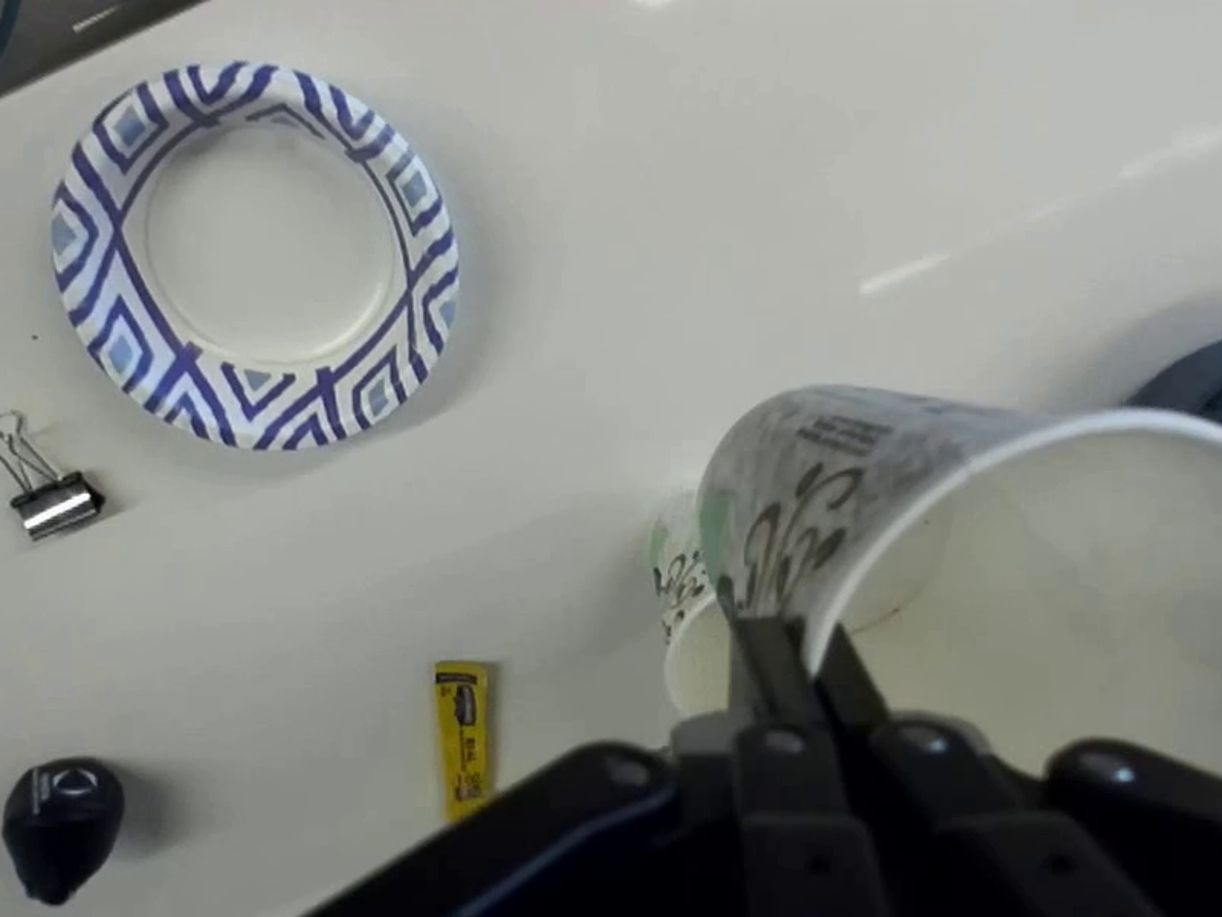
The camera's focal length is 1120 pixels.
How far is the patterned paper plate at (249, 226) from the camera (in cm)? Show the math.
Physical size ≈ 14.9 cm
Edge pixels: (181, 425), (329, 86)
Size in the image = √((329 - 181)² + (425 - 86)²) = 370 px
Distance = focal length × physical size / size in the image = 1120 × 14.9 / 370 = 45.1 cm
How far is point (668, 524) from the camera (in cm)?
54.3
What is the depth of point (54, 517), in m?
0.50
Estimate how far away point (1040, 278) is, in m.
0.53
